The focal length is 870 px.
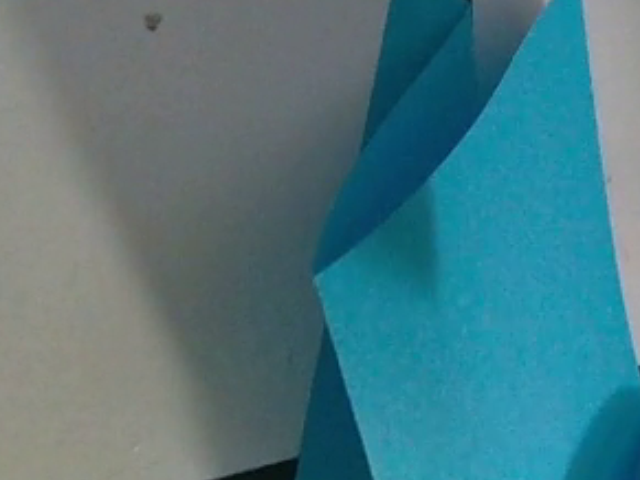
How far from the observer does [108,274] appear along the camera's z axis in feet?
0.332

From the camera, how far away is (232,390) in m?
0.111

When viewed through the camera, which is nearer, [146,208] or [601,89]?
[146,208]

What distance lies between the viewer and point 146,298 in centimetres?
10.4

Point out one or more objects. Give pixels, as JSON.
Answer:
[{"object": "tiles", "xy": [603, 470]}]

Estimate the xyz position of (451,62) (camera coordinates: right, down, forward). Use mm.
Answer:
(21, -27, 135)

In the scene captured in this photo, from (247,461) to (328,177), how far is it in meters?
0.039

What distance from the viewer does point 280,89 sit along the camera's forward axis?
116 millimetres

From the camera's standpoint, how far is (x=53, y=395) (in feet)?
0.319

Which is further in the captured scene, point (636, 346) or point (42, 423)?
point (636, 346)

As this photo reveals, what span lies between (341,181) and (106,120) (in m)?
0.035

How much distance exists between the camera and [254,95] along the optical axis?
11.4 centimetres

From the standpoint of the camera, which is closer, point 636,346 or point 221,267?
point 221,267

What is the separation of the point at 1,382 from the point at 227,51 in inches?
1.84

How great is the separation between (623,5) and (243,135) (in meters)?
0.099

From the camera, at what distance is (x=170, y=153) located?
0.348 feet

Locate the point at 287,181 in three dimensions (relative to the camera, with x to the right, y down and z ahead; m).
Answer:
(-0.004, -0.008, 0.117)

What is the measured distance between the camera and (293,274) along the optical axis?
11.8 centimetres
